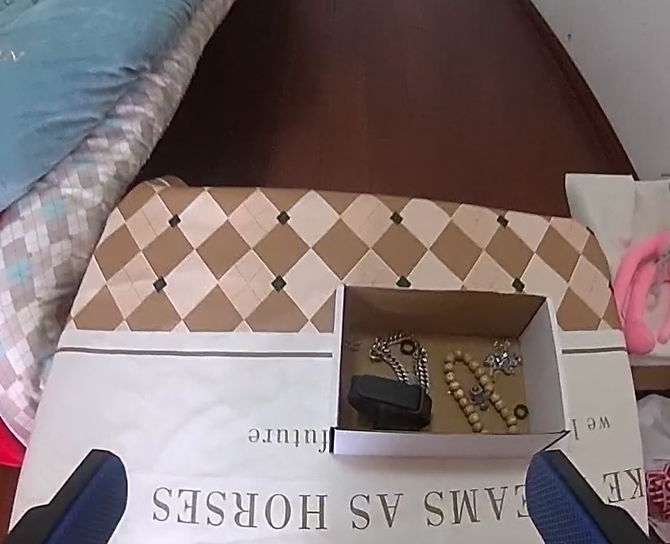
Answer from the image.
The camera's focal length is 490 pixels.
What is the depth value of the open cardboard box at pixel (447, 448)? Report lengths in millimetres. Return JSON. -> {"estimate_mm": 349}
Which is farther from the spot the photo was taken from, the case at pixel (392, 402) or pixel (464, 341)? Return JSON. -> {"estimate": "pixel (464, 341)"}
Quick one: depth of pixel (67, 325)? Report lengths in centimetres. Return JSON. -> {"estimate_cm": 44.1}
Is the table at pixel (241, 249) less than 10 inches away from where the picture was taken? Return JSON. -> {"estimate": false}
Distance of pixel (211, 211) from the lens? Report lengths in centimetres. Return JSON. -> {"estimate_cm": 52.7}
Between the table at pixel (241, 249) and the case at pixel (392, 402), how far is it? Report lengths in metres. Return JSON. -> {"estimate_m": 0.235}
